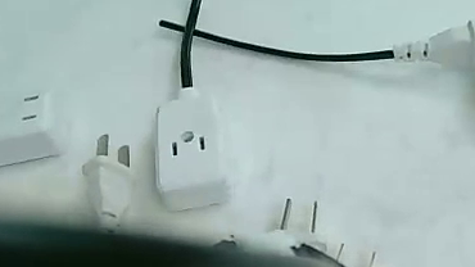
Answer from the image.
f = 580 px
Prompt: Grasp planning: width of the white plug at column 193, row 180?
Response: 2.7 cm.

